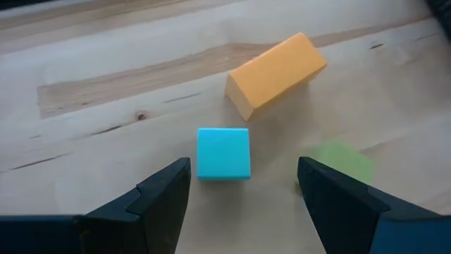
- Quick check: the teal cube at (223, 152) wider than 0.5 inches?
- yes
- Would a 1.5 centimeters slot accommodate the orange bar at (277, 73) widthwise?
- no
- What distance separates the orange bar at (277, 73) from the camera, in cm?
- Looks like 14.6 centimeters.
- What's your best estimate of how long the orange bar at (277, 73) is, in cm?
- Best guess, 6.6 centimeters.
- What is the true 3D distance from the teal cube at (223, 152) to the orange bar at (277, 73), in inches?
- It's about 2.4 inches.
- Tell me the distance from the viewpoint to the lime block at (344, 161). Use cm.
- It's about 13.5 centimeters away.
